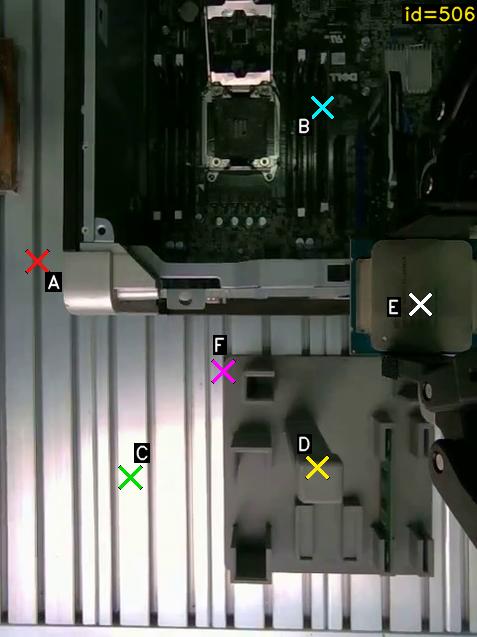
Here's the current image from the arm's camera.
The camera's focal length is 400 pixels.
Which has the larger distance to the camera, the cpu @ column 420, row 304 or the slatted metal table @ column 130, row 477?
the slatted metal table
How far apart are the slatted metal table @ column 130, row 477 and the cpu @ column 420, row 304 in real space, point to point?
36.2 centimeters
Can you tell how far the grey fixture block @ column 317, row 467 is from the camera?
25.5 centimeters
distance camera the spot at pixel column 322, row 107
37.9 centimeters
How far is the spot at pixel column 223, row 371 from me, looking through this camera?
40.0 centimeters
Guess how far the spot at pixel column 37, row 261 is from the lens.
41.2 centimeters
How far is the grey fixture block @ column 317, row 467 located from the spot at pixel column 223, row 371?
16.7 centimeters
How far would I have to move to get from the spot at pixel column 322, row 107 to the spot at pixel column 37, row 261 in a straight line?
32.8 centimeters
